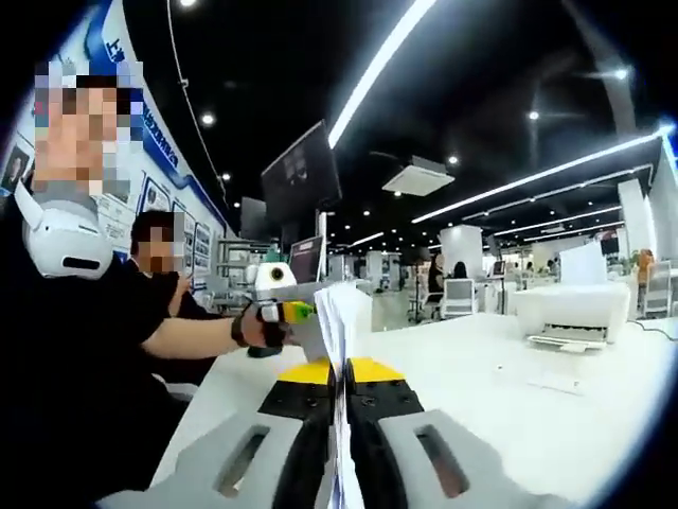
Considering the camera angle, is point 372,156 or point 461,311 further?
point 372,156

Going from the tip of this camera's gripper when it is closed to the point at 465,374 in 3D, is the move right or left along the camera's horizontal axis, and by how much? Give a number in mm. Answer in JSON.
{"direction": "right", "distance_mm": 253}

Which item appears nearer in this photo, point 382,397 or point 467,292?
point 382,397

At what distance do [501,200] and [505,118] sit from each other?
3.02 meters

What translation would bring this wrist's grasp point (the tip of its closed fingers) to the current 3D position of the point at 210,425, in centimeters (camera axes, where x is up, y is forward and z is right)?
(-17.7, 7.4, -19.0)

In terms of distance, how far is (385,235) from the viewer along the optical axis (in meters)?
5.42

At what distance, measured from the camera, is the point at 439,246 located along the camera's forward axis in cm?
546.4

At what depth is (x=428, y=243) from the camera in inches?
214.66

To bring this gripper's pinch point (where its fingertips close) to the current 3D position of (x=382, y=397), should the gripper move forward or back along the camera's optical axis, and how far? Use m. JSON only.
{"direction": "back", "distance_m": 0.053}

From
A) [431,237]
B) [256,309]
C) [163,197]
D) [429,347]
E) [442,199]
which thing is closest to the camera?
[256,309]

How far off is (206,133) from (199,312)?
2.60 metres

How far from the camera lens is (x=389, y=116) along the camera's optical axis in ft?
7.69

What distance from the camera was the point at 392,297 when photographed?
5098 mm

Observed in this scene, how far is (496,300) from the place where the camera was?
2980 millimetres

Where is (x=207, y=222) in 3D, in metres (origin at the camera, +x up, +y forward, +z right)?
(0.703, 3.870, -2.658)

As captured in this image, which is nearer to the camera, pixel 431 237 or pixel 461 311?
pixel 461 311

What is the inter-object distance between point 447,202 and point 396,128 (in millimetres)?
2740

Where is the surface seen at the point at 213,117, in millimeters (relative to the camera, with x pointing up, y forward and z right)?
(1831, 2144, -1652)

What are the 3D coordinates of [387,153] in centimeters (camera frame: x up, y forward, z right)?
(162.6, 317.0, 74.0)

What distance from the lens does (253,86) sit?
1.78m

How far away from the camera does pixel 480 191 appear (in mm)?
3840

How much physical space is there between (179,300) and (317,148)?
3.958 feet

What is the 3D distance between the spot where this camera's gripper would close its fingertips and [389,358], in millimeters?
465

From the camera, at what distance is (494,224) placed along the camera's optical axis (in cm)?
517.5

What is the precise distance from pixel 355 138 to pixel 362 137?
108mm

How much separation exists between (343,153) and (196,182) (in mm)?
2456

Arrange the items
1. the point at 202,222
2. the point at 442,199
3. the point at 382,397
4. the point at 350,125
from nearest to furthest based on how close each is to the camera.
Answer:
the point at 382,397 < the point at 350,125 < the point at 202,222 < the point at 442,199
